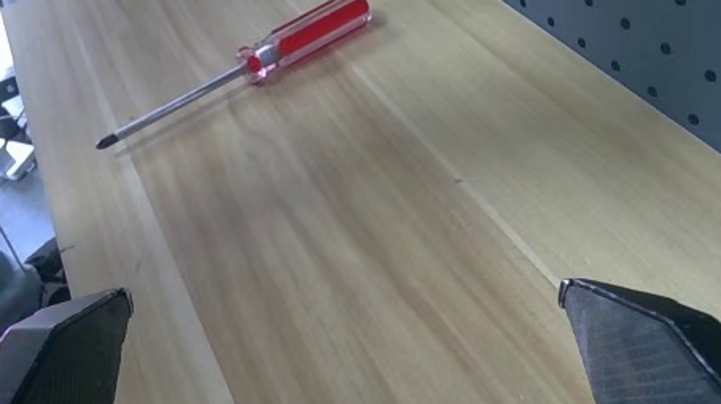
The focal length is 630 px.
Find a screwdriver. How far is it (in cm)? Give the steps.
Location: (342, 15)
Endpoints: (99, 149), (367, 2)
Apparent span = √((367 - 99)² + (149 - 2)²) = 306 px
Actual span ≈ 18.2 cm
Distance = focal length × actual span / apparent span = 630 × 18.2 / 306 = 37.5 cm
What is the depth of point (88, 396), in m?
0.084
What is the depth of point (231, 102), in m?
0.374
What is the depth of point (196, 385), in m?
0.268
